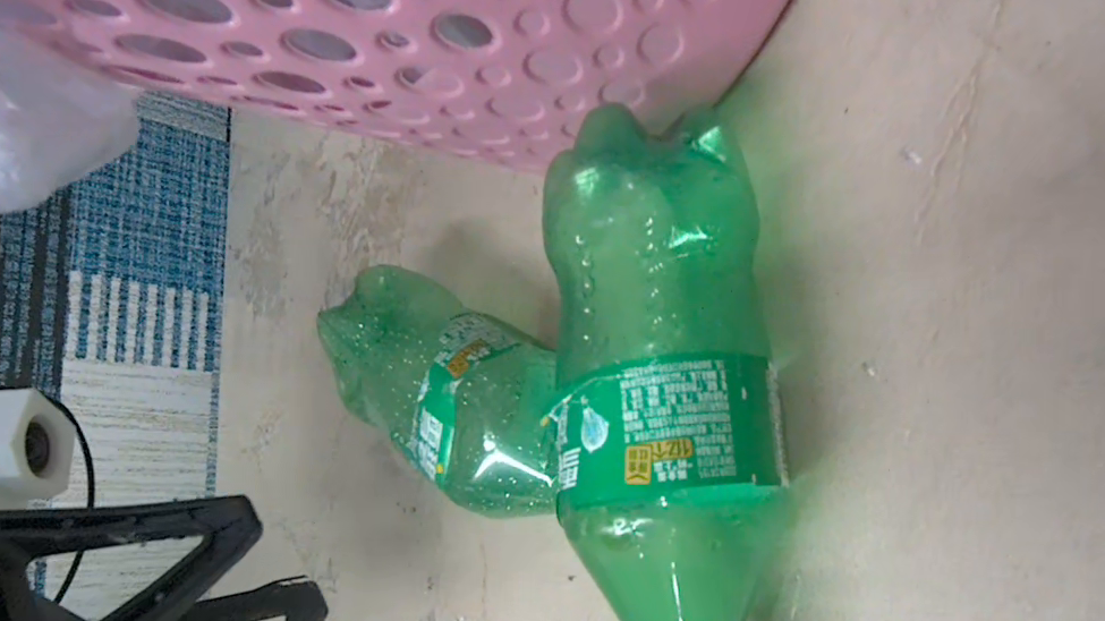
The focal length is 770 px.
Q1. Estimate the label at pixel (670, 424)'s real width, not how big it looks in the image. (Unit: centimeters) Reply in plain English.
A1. Maybe 3.1 centimetres.

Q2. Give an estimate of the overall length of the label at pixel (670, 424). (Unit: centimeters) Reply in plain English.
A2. That's around 5.7 centimetres.

